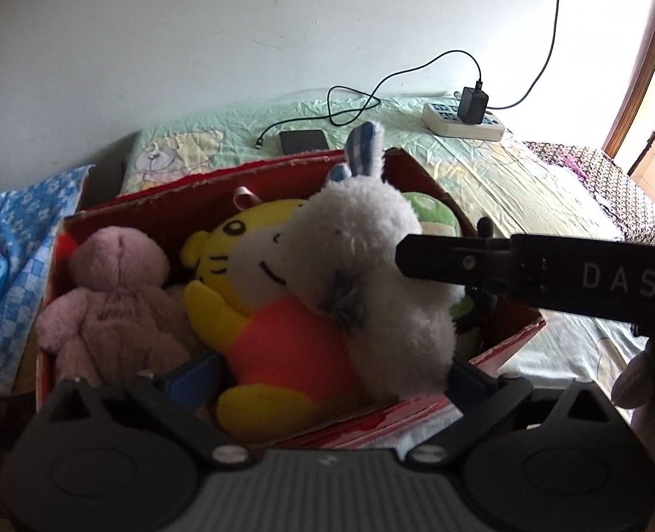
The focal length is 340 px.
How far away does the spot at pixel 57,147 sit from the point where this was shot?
0.482 metres
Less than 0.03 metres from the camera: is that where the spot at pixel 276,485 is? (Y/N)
N
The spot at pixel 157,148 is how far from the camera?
0.488 metres
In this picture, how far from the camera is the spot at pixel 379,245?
0.135 metres
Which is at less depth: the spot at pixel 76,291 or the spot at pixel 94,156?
the spot at pixel 76,291
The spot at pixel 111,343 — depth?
0.148 metres
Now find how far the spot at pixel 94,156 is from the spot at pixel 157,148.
0.197 metres
